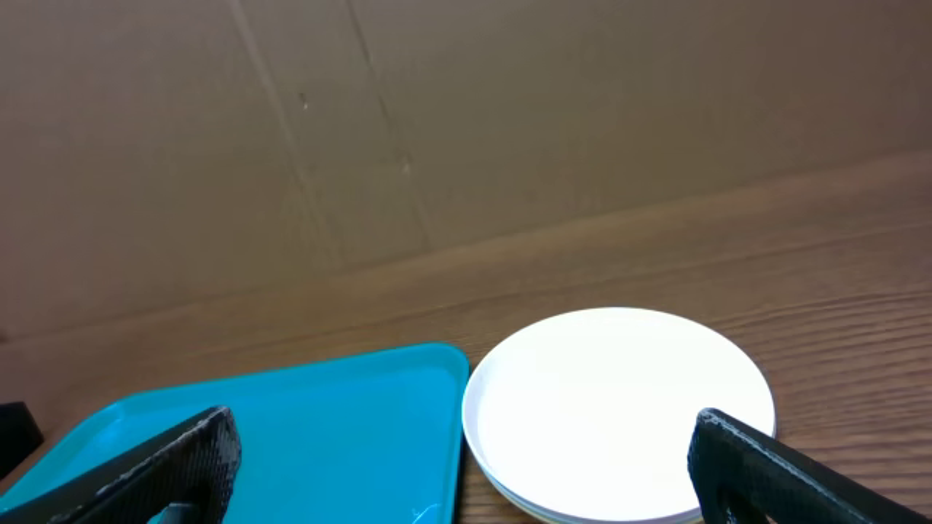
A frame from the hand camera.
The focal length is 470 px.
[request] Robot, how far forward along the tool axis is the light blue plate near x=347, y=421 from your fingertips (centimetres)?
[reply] 22.9cm forward.
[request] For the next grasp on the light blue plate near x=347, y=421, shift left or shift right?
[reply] I'm going with left.
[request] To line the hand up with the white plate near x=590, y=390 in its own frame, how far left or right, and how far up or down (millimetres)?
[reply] The gripper should go 91mm right and 155mm down.
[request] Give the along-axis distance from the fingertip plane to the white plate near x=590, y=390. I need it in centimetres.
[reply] Looks like 19.8cm.
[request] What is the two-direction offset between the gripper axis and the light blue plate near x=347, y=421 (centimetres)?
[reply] The gripper should go 9.7cm left and 21.4cm down.
